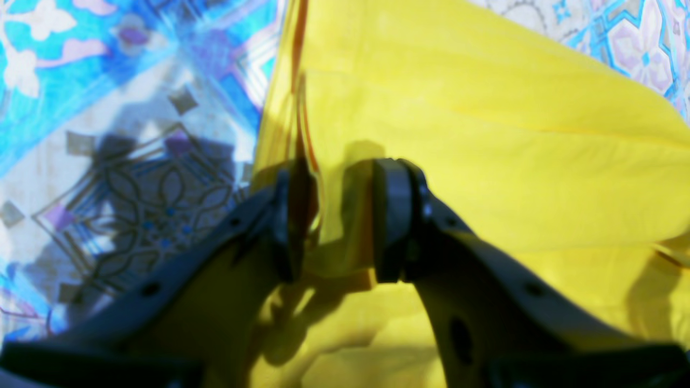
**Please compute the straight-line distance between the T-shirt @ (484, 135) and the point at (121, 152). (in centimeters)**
14.0

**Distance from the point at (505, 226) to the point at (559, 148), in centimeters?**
4.5

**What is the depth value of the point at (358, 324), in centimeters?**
12.9

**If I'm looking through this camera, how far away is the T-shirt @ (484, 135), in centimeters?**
12.9

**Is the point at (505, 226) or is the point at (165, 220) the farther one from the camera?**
point at (505, 226)

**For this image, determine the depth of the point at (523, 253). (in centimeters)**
14.5

